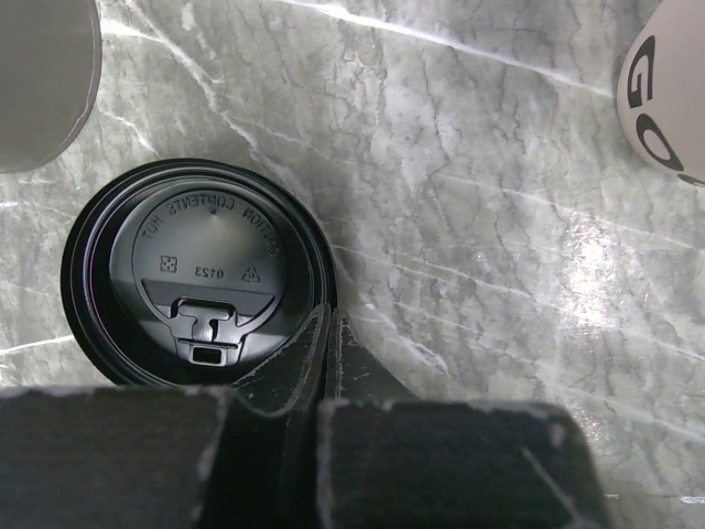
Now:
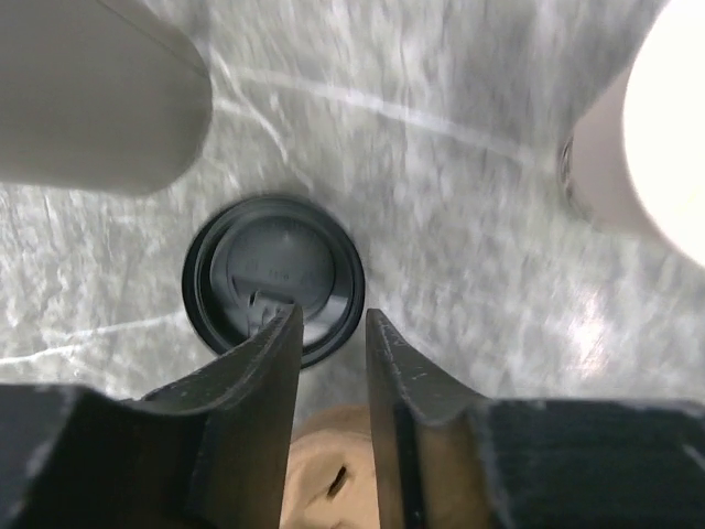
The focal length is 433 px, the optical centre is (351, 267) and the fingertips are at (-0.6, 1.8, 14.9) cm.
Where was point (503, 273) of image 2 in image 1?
[534, 250]
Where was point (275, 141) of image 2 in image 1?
[196, 79]
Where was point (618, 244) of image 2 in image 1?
[704, 198]
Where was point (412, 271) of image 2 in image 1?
[404, 254]
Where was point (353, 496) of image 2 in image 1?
out of view
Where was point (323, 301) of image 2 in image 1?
[275, 303]
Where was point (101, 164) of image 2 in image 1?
out of view
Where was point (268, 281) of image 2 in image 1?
[194, 281]
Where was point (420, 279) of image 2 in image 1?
[415, 264]
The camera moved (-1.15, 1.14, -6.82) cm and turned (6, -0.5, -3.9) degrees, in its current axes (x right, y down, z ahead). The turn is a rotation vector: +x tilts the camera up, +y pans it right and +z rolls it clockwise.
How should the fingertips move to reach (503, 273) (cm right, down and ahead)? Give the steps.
Same point in image 1: (534, 250)
Lens distortion: small
Corrected for the turn = (534, 250) rotated by (-6, 0.5, 3.9) degrees = (538, 308)
Disparity in x = 538 - 503 = 35 px
Pixels from centre = 538 - 351 = 187 px
Depth = (focal length * move right - pixels from centre * move ahead) / disparity = (433 * (-1.15) - 187 * (-6.82)) / 35 = (-497.95 - (-1275.34)) / 35 = 777.39 / 35 = 22.2 cm
Right of the camera = (x - centre x) * depth / focal length = (503 - 351) * 22.2 / 433 = 7.8 cm
Down from the camera = (y - centre y) * depth / focal length = (273 - 267) * 22.2 / 433 = 0.3 cm
From the fingertips = (right, down, depth) - fingertips = (7.8, 0.3, 22.2) - (-0.6, 1.8, 14.9) = (8.4, -1.5, 7.3) cm
If I closed now, would that point be between the fingertips? no
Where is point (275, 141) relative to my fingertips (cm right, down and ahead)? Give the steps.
Same point in image 1: (196, 79)
Lens distortion: small
Corrected for the turn = (196, 79) rotated by (-6, 0.5, 3.9) degrees = (217, 122)
Disparity in x = 217 - 275 = -58 px
Pixels from centre = 217 - 351 = -134 px
Depth = (focal length * move right - pixels from centre * move ahead) / disparity = (433 * (-1.15) - (-134) * (-6.82)) / (-58) = (-497.95 - 913.88) / (-58) = -1411.83 / (-58) = 24.3 cm
Right of the camera = (x - centre x) * depth / focal length = (275 - 351) * 24.3 / 433 = -4.3 cm
Down from the camera = (y - centre y) * depth / focal length = (141 - 267) * 24.3 / 433 = -7.1 cm
From the fingertips = (right, down, depth) - fingertips = (-4.3, -7.1, 24.3) - (-0.6, 1.8, 14.9) = (-3.7, -8.9, 9.4) cm
If I closed now, would that point be between the fingertips? no
